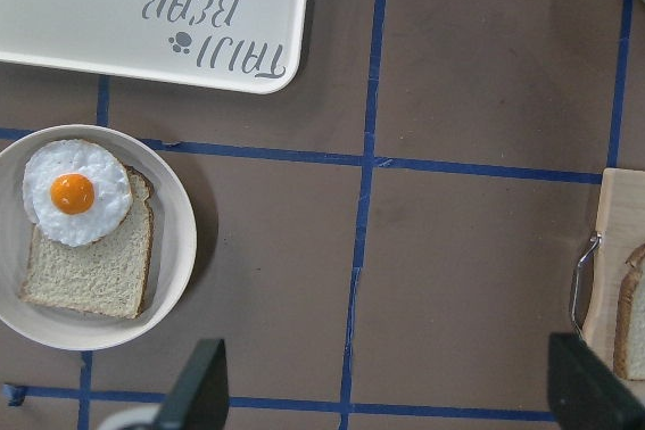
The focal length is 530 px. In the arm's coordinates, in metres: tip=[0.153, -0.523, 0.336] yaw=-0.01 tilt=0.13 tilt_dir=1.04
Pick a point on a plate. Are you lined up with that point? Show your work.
Plate: pixel (5, 228)
Going straight down, the gripper lands at: (335, 221)
Error right in the picture ≈ -0.293 m
Error up in the picture ≈ 0.003 m
Picture right, in the arm's axes = (cos(yaw), sin(yaw)) = (cos(-0.01), sin(-0.01)) = (1.000, -0.010)
Picture up, in the arm's axes = (-sin(yaw), cos(yaw)) = (0.010, 1.000)
Move = error right × picture right + error up × picture up = -0.293 × (1.000, -0.010) + 0.003 × (0.010, 1.000) = (-0.293, 0.006) m
Goal = tip + move = (0.153, -0.523) + (-0.293, 0.006) = (-0.140, -0.517) m
Distance to move = √((-0.293)² + 0.006²) = 0.293 m
Lined up (within 0.02 m)? 0.293 ≥ 0.02, so no
